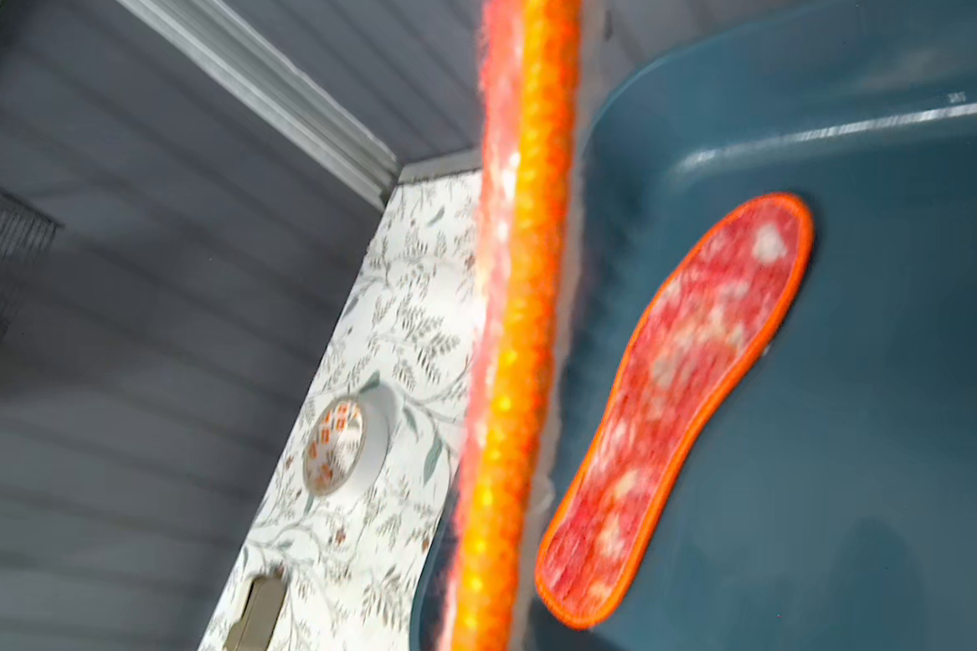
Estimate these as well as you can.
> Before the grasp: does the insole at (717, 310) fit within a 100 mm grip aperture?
yes
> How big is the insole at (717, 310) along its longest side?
239 mm
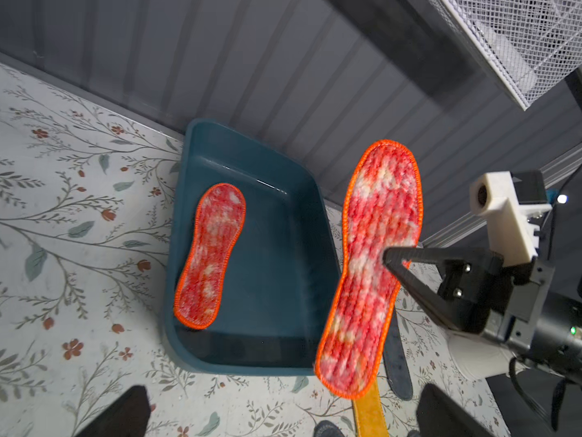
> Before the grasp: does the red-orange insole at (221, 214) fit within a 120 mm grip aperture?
yes
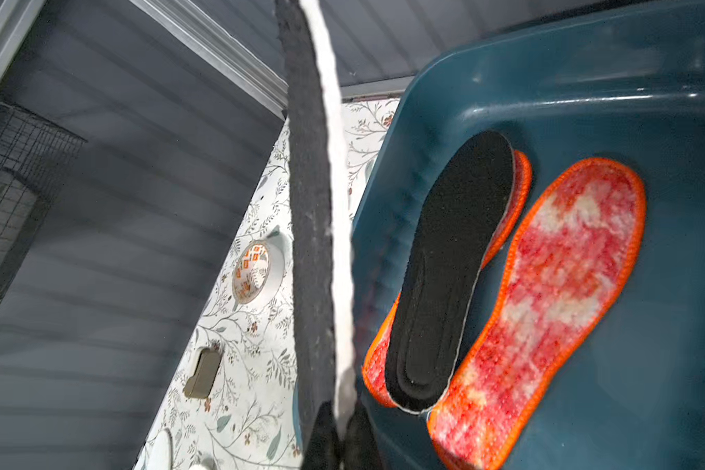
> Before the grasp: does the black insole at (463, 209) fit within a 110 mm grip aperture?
yes
